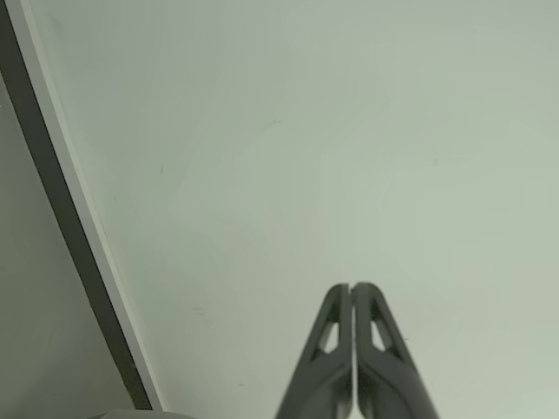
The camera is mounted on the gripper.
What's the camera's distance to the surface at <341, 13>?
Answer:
55.0 centimetres
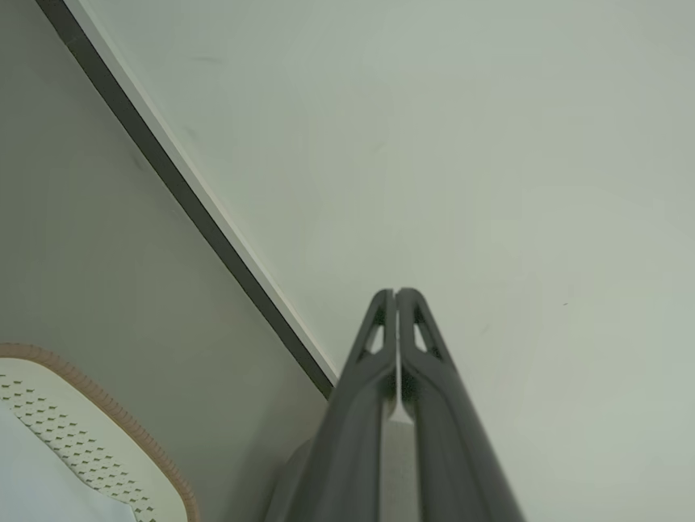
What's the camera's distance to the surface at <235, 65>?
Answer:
58.9 centimetres
